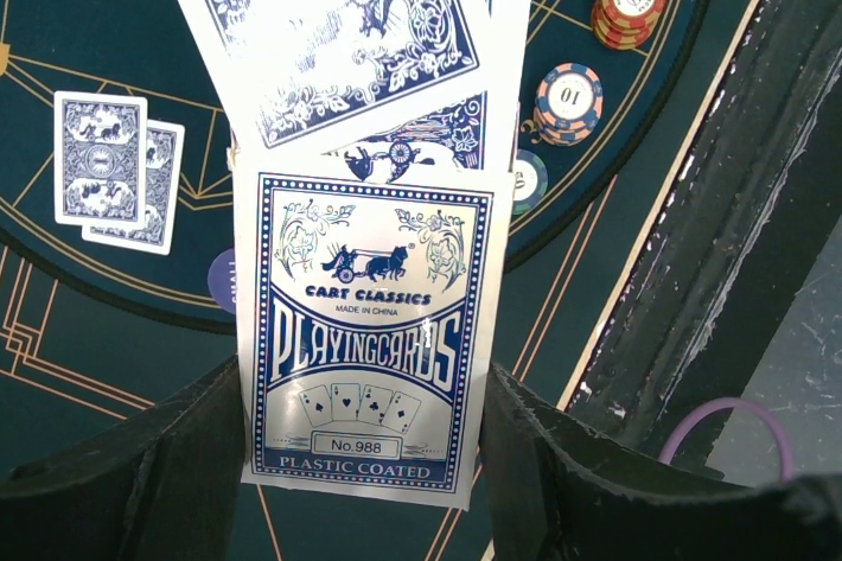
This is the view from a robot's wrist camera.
Tell me the width of the dealt card @ [99, 119] in the real world. In mm, please. Digits only.
=> 61
Length of the dealt card @ [99, 119] (longest side)? In mm, please. Digits only.
=> 87
What's the depth to the dealt card @ [99, 119]? In mm, please. Digits only.
=> 338
